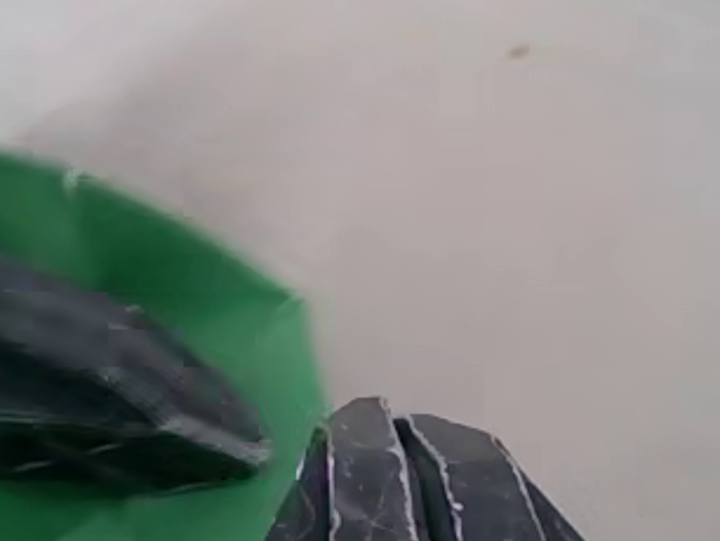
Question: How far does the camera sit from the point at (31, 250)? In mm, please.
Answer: 152mm

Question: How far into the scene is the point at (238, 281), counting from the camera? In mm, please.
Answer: 156mm

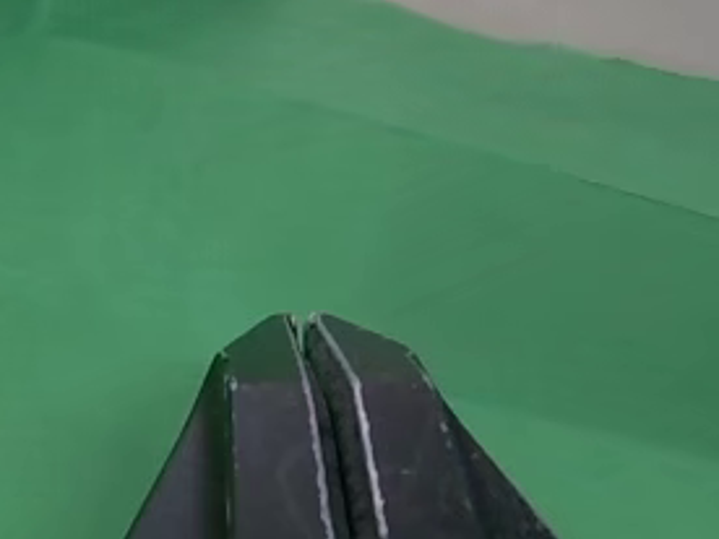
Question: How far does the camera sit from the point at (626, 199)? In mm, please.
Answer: 138mm

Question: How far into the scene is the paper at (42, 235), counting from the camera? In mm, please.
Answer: 112mm

